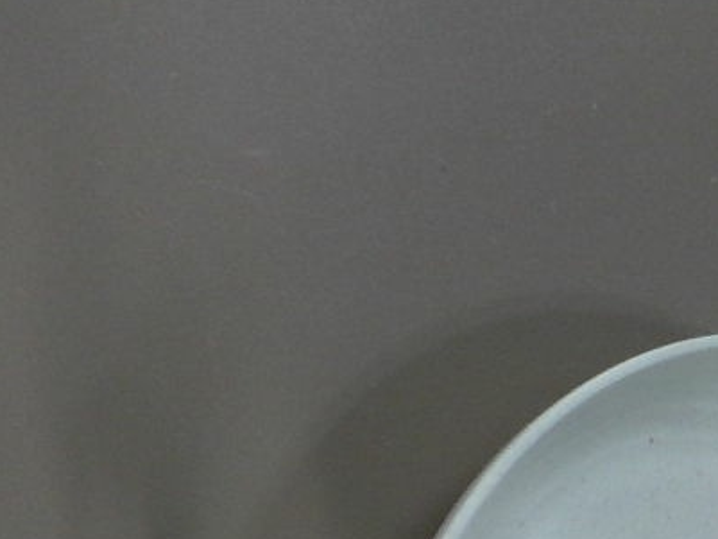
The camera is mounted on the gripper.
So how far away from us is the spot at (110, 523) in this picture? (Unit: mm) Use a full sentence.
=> Relative to the camera, the spot at (110, 523) sits at a depth of 172mm.
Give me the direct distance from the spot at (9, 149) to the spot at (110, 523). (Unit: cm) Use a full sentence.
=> distance from the spot at (9, 149) to the spot at (110, 523) is roughly 8.2cm
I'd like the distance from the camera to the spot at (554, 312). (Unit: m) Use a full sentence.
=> The camera is separated from the spot at (554, 312) by 0.221m.
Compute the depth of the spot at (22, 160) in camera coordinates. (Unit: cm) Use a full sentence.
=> Relative to the camera, the spot at (22, 160) sits at a depth of 17.4cm.
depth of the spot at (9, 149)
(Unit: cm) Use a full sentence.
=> Along the camera's viewing axis, the spot at (9, 149) is 17.3cm out.
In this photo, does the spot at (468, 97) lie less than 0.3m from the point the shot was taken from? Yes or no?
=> Yes
